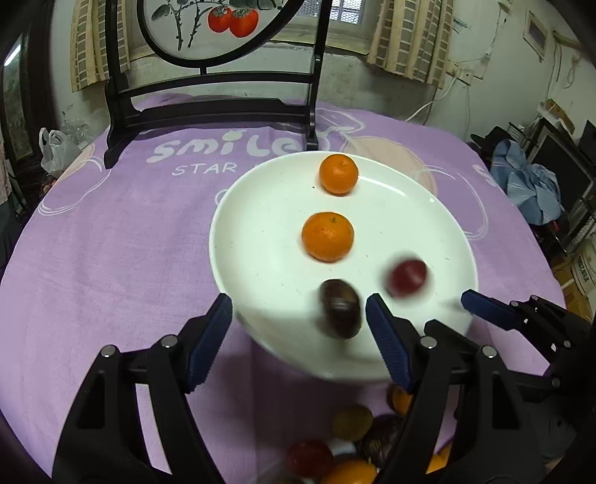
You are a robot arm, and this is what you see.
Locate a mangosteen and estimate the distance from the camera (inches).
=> [340, 310], 5 inches
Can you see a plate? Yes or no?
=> Yes.
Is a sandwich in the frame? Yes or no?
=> No.
